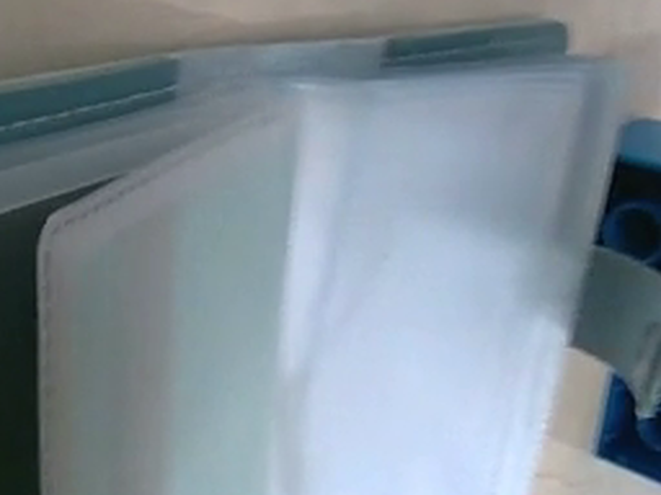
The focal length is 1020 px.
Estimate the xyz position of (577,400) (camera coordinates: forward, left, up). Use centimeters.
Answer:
(26.7, -6.2, -3.9)

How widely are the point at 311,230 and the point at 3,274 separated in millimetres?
50

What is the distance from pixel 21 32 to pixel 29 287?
0.087ft

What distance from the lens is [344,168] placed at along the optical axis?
0.436 ft

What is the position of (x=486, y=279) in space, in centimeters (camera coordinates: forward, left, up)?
(17.2, -2.5, -0.5)

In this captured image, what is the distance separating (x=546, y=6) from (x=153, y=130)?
0.10m

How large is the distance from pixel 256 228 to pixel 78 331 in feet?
0.11

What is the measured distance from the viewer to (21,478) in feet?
0.32

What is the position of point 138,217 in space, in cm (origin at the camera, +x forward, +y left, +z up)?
(8.5, 1.6, 0.3)

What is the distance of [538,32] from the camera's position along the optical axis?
0.19 meters

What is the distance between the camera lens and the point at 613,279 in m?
0.20

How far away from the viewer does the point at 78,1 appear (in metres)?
0.10

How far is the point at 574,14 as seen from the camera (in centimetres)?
19.8

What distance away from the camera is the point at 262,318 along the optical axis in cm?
11.7

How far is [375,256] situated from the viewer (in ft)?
0.47

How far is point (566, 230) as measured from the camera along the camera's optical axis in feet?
0.62

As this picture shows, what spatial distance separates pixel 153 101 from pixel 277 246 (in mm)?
22
